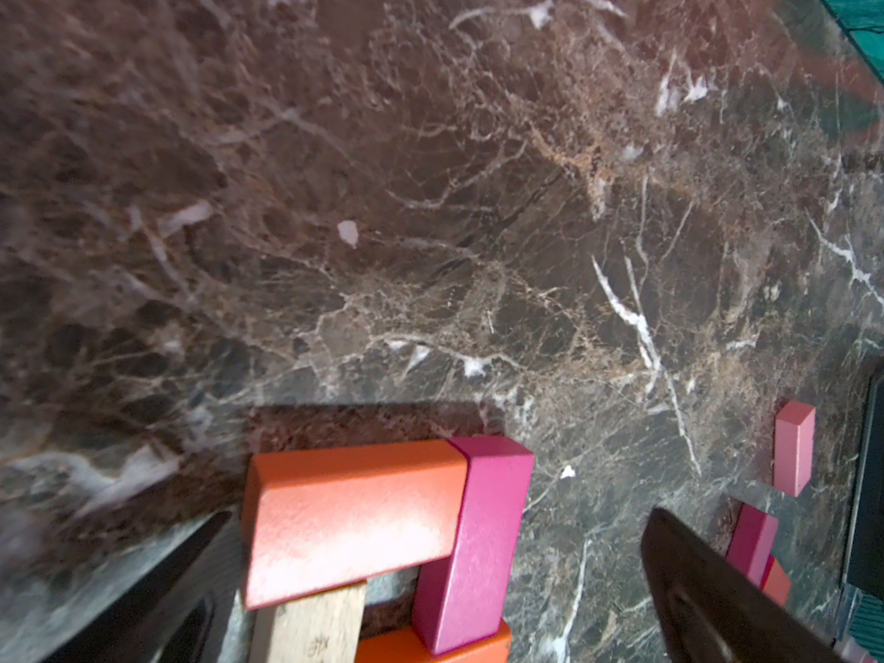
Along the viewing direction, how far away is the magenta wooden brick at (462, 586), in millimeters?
131 millimeters.

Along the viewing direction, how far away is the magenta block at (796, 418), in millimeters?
301 millimeters.

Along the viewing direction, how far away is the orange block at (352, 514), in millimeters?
107 millimeters.

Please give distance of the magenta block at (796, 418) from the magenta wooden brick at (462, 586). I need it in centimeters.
31 centimeters.

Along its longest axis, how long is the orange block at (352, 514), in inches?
2 inches.

